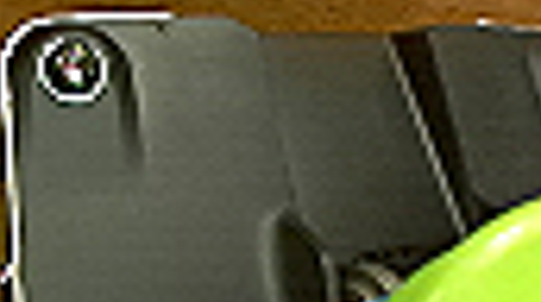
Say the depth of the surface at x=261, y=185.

0.482 meters

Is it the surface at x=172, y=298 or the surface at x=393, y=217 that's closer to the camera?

The surface at x=172, y=298

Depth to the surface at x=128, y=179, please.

0.446 meters

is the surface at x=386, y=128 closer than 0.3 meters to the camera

No

